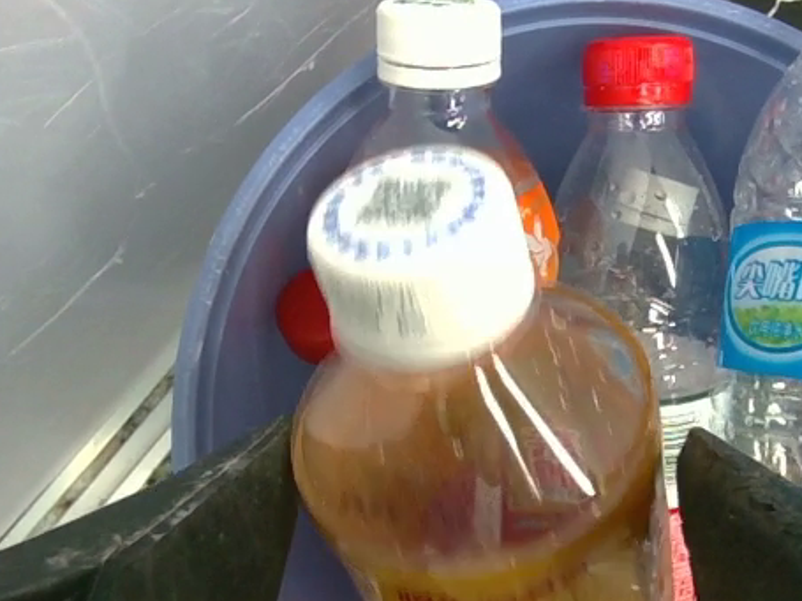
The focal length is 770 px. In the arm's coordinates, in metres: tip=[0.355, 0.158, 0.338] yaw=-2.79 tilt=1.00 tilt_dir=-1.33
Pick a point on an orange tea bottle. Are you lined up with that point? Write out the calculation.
Orange tea bottle: at (439, 41)
Going straight down, the gripper lands at: (485, 439)
Offset right in the picture ~ -0.009 m
Offset up in the picture ~ 0.089 m
Picture right, in the arm's axes = (cos(yaw), sin(yaw)) = (cos(-2.79), sin(-2.79)) = (-0.939, -0.344)
Picture up, in the arm's axes = (-sin(yaw), cos(yaw)) = (0.344, -0.939)
Move = offset right * picture right + offset up * picture up = -0.009 * (-0.939, -0.344) + 0.089 * (0.344, -0.939) = (0.039, -0.080) m
New position = tip + move = (0.355, 0.158) + (0.039, -0.080) = (0.394, 0.078) m
Length of the move = sqrt(0.039**2 + (-0.080)**2) = 0.089 m
Lined up (within 0.02 m)? 0.089 >= 0.02, so no
